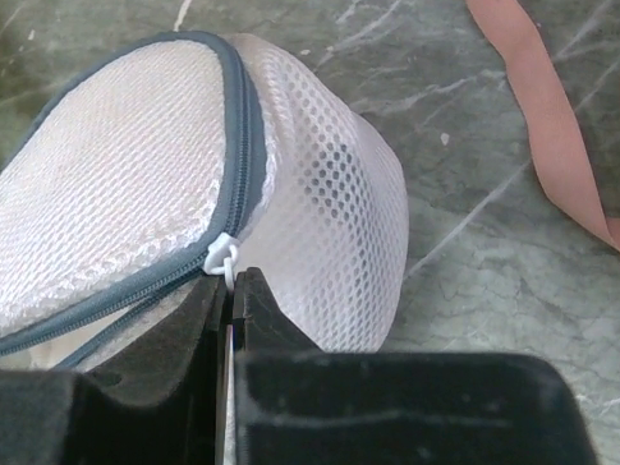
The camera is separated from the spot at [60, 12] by 13.0 in.
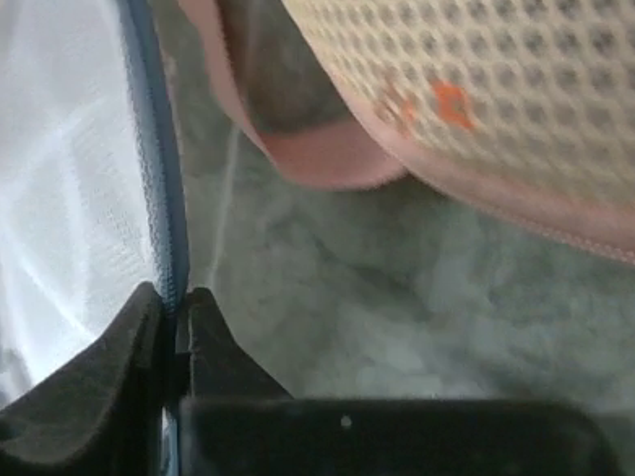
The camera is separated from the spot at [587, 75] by 2.6 in.
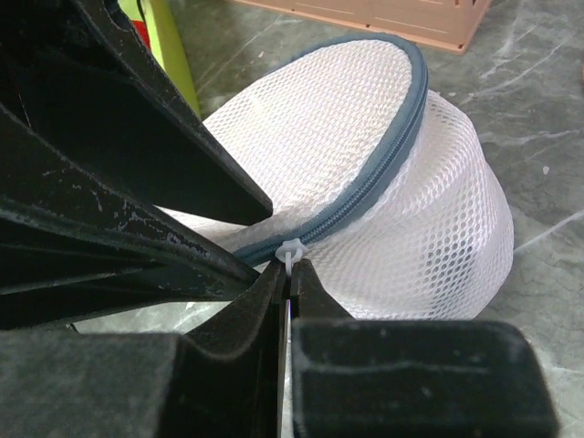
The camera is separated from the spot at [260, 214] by 5.5 in.
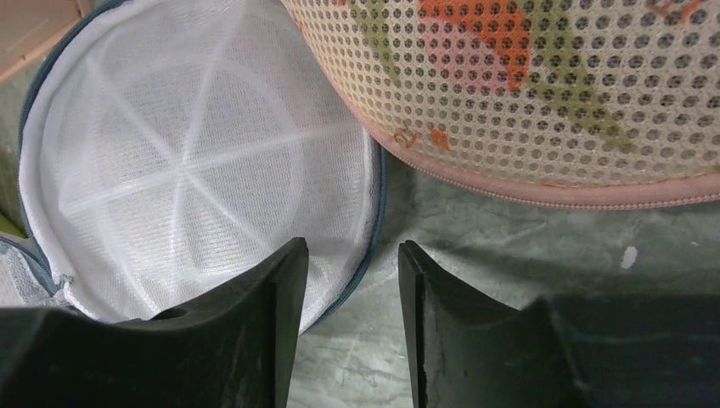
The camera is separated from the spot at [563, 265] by 5.3 in.
